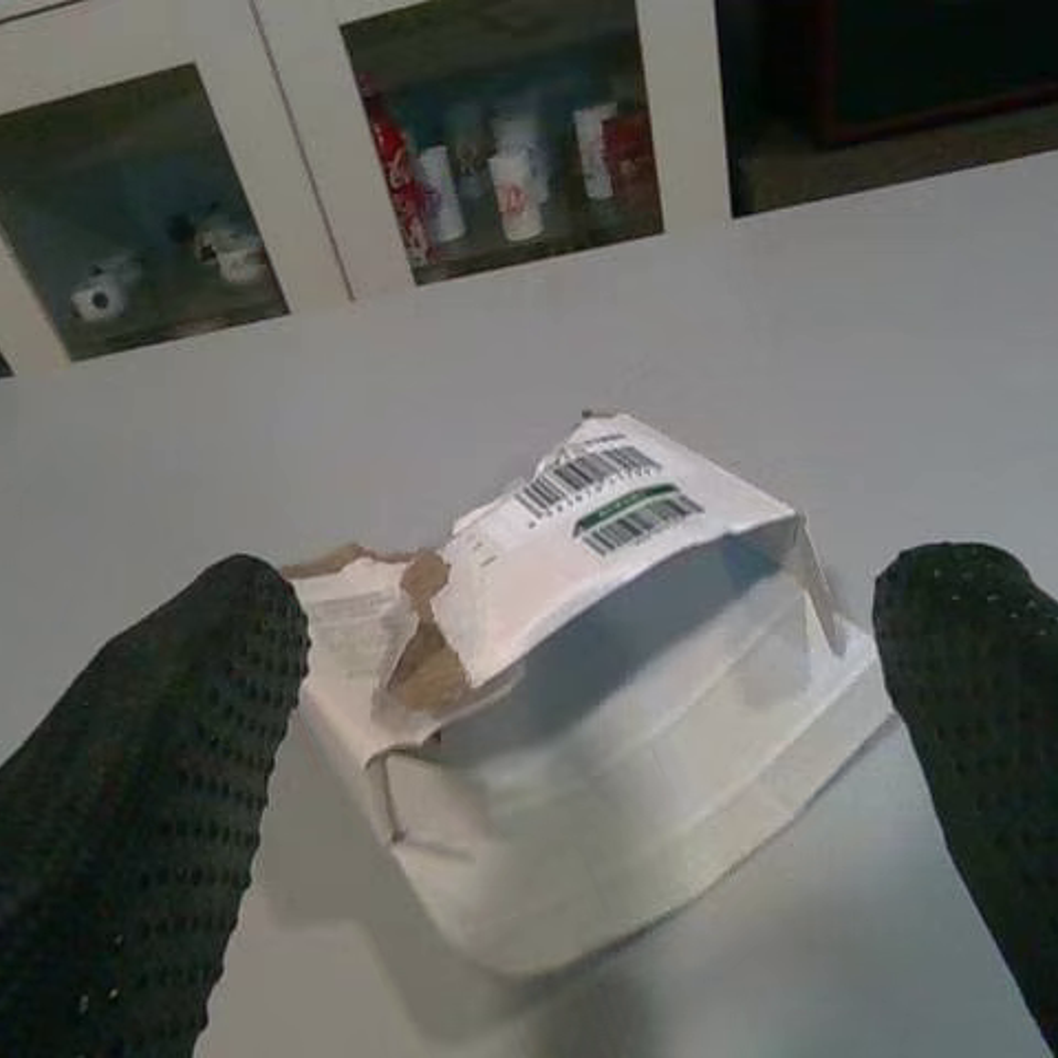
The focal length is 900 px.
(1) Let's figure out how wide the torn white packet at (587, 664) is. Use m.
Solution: 0.103 m
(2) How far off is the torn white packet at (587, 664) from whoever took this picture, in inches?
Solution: 6.8 in
